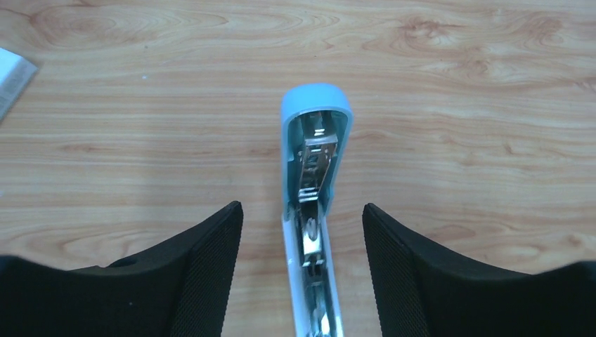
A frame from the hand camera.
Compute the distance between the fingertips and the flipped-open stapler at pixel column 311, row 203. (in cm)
2.6 cm
